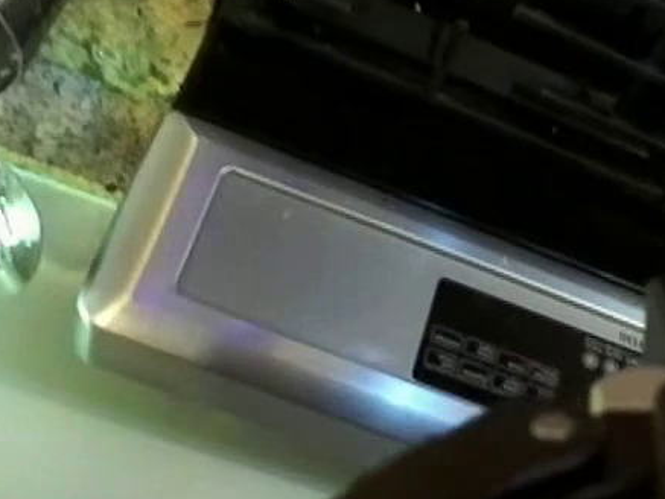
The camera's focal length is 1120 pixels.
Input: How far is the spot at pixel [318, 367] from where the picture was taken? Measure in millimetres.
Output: About 762 millimetres.
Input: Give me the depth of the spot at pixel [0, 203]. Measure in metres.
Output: About 0.748 metres from the camera.
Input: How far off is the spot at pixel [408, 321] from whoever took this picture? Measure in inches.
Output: Its depth is about 31.1 inches.
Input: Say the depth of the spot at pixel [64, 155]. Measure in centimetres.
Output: I'd say 98.6 centimetres.
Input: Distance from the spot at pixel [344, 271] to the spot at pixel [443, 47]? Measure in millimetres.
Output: Straight line: 185 millimetres.
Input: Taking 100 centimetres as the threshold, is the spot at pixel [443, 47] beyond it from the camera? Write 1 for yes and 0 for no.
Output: 0
